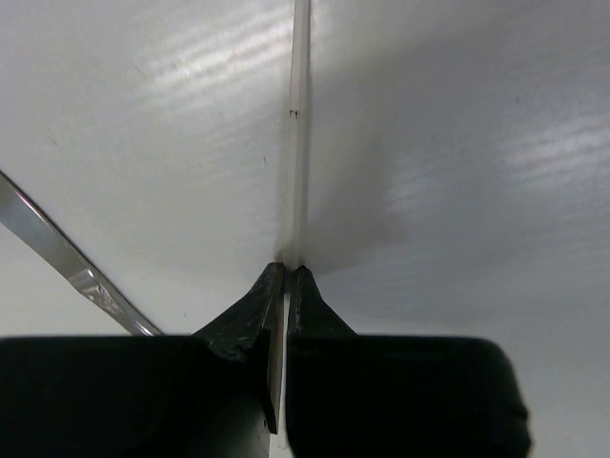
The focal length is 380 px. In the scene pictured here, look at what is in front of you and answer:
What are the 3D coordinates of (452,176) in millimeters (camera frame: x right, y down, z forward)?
(49, -19, 125)

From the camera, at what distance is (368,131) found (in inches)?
4.75

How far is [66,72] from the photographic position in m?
0.12

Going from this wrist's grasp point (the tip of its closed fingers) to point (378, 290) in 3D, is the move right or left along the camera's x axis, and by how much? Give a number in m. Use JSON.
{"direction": "right", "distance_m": 0.037}

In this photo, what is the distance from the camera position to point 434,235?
13.8 cm

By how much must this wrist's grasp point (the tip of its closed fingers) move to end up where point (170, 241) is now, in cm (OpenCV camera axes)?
(-5.0, -1.3, 0.5)

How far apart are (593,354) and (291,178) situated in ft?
0.49

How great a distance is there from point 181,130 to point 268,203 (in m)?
0.04

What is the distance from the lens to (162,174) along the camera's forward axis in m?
0.14

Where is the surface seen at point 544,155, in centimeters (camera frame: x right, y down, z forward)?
(7.6, -2.5, 11.8)

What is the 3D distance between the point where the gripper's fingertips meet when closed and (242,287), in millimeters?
27

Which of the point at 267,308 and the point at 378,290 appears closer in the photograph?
the point at 267,308

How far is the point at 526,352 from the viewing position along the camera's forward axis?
16.4 centimetres

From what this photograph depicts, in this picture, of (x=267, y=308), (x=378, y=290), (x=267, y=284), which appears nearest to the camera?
(x=267, y=308)

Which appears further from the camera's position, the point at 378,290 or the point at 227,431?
the point at 378,290

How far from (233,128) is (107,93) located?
0.145 ft

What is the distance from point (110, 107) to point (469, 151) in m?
0.12

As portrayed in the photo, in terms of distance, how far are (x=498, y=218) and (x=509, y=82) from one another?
4.6 cm

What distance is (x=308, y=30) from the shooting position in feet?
0.35

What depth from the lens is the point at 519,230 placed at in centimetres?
13.3

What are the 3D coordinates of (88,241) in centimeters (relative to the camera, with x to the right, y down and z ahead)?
(-9.4, 0.4, 16.1)

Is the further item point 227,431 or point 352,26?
point 352,26

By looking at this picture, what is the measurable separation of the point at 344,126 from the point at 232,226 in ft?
0.19

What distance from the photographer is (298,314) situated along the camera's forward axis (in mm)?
92

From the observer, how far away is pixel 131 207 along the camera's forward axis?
14.8 centimetres

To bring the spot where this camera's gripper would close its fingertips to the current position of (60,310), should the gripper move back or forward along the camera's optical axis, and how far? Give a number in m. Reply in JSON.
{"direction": "forward", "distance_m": 0.038}

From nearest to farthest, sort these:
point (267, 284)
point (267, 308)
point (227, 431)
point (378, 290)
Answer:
point (227, 431) < point (267, 308) < point (267, 284) < point (378, 290)
